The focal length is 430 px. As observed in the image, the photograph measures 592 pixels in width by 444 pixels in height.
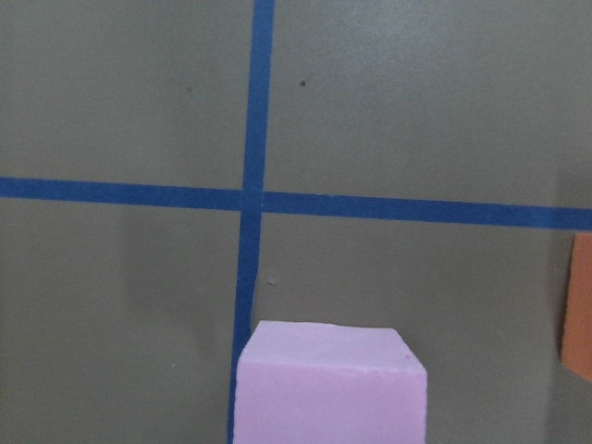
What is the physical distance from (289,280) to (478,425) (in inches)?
4.31

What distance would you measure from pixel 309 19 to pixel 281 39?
16 mm

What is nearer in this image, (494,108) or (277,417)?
(277,417)

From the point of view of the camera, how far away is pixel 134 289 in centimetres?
20.4

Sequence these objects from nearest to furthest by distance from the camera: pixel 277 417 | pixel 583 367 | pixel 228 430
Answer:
pixel 277 417 → pixel 583 367 → pixel 228 430

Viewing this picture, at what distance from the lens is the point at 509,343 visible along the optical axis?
7.72 inches

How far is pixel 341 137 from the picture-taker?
0.200m

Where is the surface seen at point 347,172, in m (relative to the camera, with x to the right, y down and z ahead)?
(0.024, -0.022, 0.200)

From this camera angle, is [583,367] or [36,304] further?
[36,304]

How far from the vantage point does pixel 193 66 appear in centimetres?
20.4

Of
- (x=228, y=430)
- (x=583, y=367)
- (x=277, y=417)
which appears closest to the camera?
(x=277, y=417)

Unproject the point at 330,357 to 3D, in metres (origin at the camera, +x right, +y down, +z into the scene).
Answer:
(0.012, 0.048, 0.148)

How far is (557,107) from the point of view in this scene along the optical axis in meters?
0.196

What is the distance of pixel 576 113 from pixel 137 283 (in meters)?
0.220

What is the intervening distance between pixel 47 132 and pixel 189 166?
0.235ft

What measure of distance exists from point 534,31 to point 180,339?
219mm

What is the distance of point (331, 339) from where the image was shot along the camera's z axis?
6.88 inches

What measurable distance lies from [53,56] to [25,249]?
95 mm

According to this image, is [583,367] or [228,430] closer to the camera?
[583,367]

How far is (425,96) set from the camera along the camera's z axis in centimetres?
19.8

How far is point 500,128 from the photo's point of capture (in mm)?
197

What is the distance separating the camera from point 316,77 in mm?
201

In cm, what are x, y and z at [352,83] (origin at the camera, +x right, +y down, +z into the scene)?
(2.7, -6.4, 20.0)
